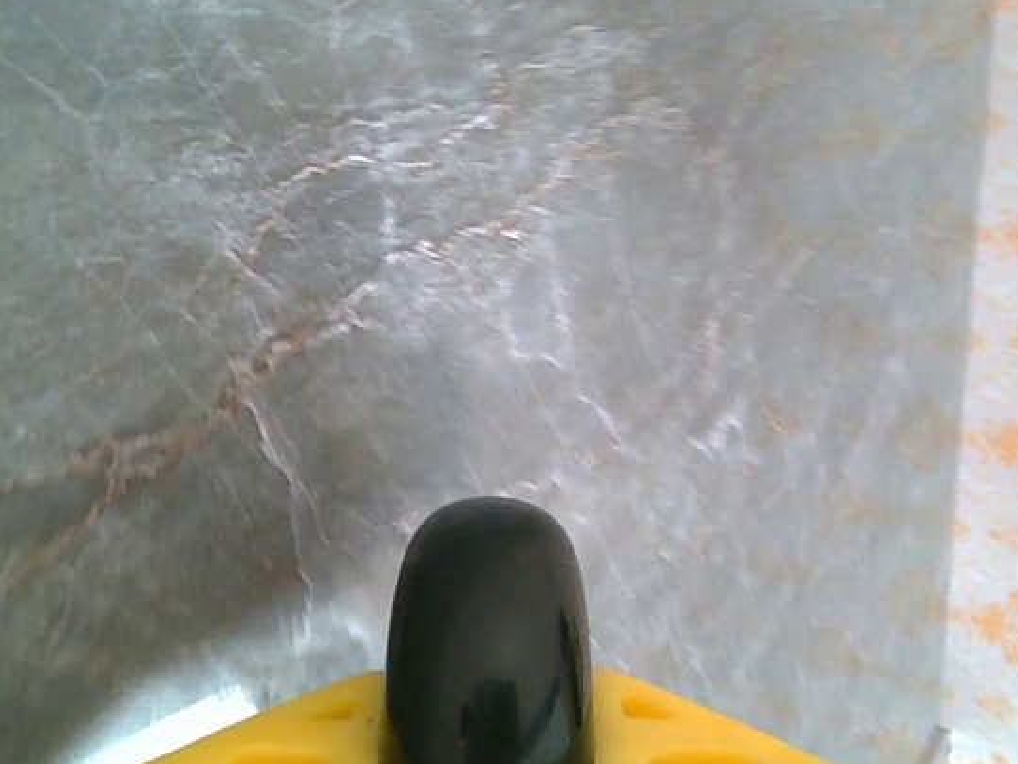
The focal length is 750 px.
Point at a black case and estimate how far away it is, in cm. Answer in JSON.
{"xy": [485, 683], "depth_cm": 6.4}
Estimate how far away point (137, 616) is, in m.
0.094
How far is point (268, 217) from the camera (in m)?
0.101
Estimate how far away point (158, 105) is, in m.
0.089
